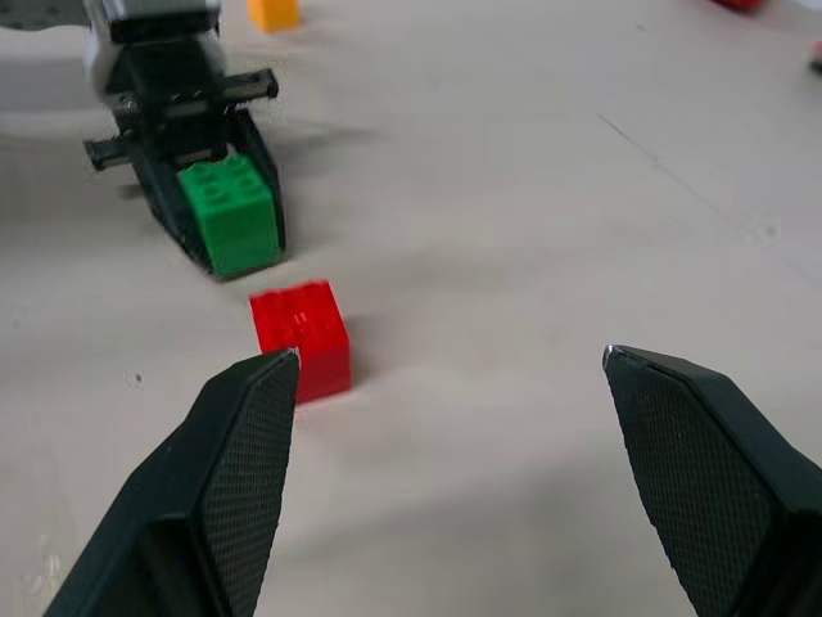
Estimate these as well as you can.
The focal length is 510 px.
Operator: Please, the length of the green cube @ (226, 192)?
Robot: approx. 4.9 centimetres
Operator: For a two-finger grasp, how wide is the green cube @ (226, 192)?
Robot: approx. 3.2 centimetres
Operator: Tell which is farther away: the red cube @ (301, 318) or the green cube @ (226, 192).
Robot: the green cube
